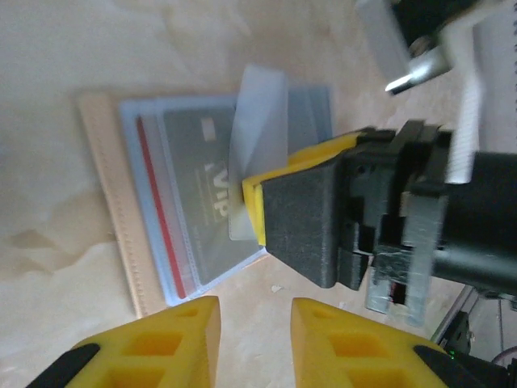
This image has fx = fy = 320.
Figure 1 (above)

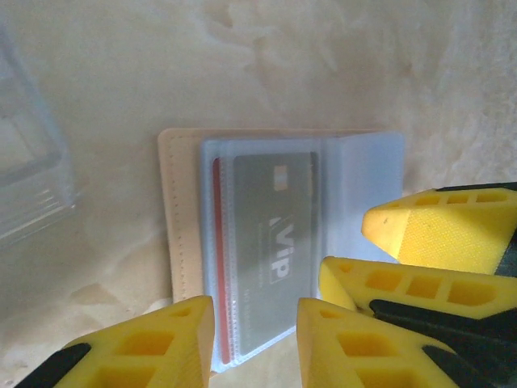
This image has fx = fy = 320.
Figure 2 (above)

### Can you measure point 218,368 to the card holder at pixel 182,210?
roughly 7.1cm

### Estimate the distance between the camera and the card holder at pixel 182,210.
Roughly 12.4cm from the viewpoint.

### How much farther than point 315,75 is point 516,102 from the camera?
Estimated 21.9cm.

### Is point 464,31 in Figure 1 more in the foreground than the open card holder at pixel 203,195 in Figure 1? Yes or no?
yes

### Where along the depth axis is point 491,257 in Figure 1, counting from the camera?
Point 491,257 in Figure 1 sits about 11.2cm away.

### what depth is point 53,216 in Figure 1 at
Looks like 12.6cm.

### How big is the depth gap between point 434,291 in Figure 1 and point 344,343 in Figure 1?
Roughly 32.5cm farther from the camera.

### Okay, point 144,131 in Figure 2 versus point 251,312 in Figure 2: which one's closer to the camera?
Point 144,131 in Figure 2 is nearer.

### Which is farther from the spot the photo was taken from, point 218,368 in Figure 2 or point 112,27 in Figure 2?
That would be point 218,368 in Figure 2.

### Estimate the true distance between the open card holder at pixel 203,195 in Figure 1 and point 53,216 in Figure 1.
They're about 6.6cm apart.

